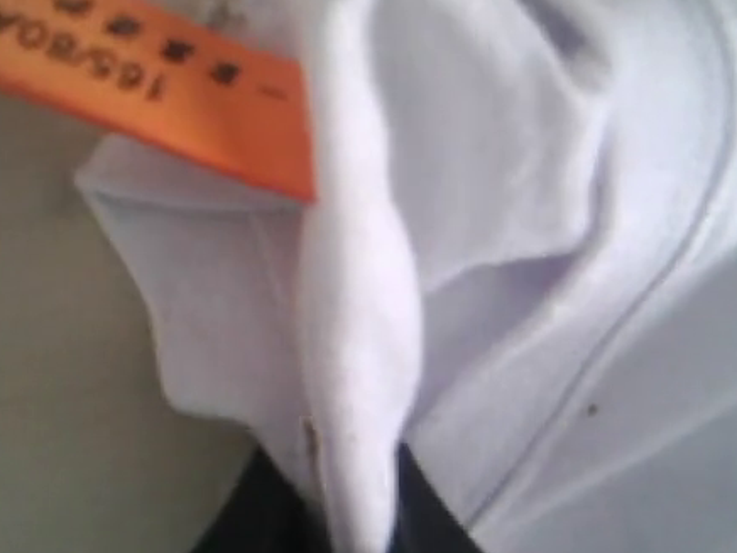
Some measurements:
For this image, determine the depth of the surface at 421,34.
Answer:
11.2 cm
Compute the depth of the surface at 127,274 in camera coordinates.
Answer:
11.3 cm
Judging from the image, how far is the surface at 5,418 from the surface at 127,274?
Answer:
2.5 cm
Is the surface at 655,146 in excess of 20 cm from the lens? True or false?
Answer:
false
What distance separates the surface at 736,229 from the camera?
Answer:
15.0 cm
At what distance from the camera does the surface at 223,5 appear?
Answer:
10.7 cm
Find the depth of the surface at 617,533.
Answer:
15.6 cm
